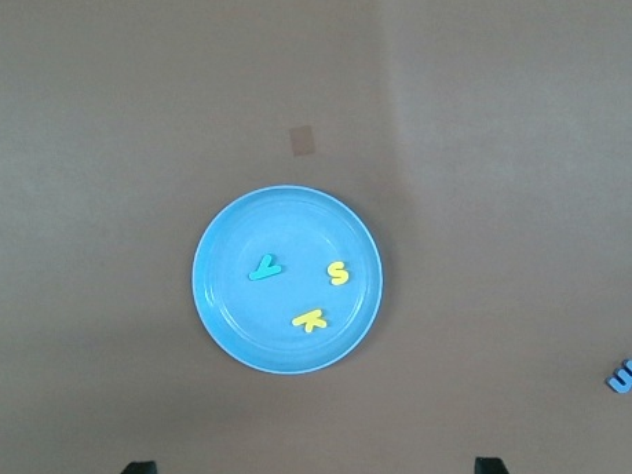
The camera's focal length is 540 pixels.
Please report the distance between the lens and pixel (591, 106). Answer in cm. A rough figure will do. Tell me briefly.
Answer:
It's 56 centimetres away.
What's the distance between pixel (591, 106) and pixel (266, 250) (cm)? A rough figure will do. Tell me briefly.
Answer:
Close to 38 centimetres.
Depth of pixel (605, 142) from the viewer (cm)? A rough figure will do. Tell me briefly.
Answer:
That's 56 centimetres.
